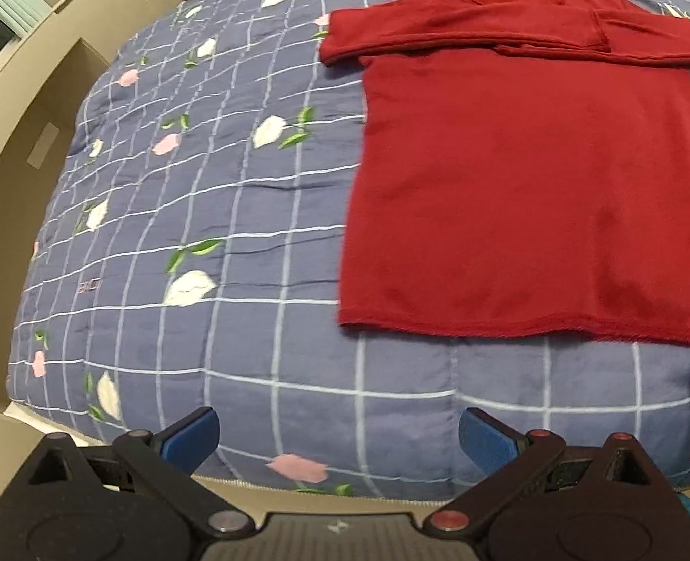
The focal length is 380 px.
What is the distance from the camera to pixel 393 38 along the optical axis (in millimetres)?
369

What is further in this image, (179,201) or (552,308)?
(179,201)

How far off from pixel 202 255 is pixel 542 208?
32.0 cm

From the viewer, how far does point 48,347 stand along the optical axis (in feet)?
1.391

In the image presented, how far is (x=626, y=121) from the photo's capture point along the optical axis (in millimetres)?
256

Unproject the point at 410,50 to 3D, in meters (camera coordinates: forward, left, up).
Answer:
(0.375, -0.075, 0.269)

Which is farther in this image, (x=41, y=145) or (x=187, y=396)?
(x=41, y=145)

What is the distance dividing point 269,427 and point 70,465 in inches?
9.16

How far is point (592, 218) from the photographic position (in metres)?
0.234

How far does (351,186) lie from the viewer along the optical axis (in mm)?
336

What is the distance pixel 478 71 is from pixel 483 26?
85 millimetres

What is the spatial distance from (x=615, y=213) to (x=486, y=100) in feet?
0.535

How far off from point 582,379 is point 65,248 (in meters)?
0.694

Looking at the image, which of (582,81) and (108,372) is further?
(108,372)

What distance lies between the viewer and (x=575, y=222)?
0.239 m

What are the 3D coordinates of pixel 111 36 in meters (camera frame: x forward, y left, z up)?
(1.134, 0.988, 1.092)

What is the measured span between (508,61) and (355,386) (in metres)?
0.367

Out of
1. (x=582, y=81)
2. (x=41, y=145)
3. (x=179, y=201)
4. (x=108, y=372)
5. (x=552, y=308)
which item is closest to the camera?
(x=552, y=308)

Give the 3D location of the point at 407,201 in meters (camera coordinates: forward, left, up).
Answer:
(0.297, -0.050, 0.064)

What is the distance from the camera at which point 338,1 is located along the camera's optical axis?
494mm

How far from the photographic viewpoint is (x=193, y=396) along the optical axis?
313 mm

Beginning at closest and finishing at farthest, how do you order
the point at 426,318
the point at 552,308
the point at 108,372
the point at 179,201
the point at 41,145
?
the point at 552,308 < the point at 426,318 < the point at 108,372 < the point at 179,201 < the point at 41,145

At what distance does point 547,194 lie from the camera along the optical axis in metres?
0.259
